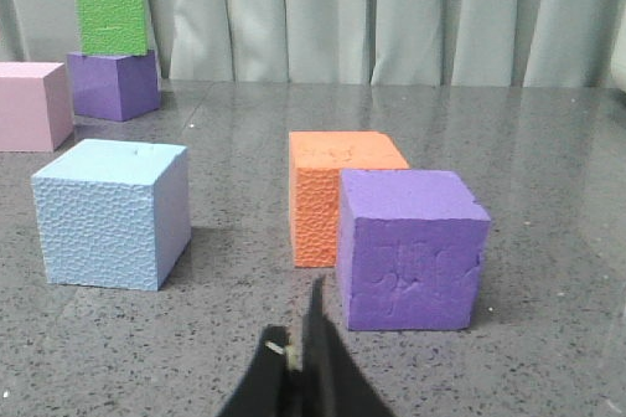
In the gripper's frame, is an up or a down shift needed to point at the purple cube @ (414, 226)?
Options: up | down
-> down
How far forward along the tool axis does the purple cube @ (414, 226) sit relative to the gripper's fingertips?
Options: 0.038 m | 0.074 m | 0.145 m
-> 0.145 m
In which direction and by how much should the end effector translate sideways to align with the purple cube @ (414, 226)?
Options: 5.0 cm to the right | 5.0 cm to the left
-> 5.0 cm to the right
